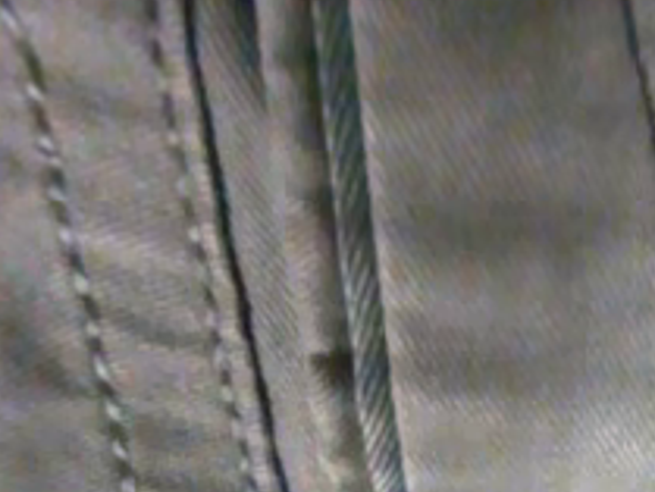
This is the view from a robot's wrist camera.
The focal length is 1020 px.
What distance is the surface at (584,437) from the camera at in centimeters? 8.4 centimeters.
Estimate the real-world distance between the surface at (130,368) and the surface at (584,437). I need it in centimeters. 3.9 centimeters.
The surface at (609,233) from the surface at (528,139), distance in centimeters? 1.0 centimeters.
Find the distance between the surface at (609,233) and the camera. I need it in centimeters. 7.9 centimeters.
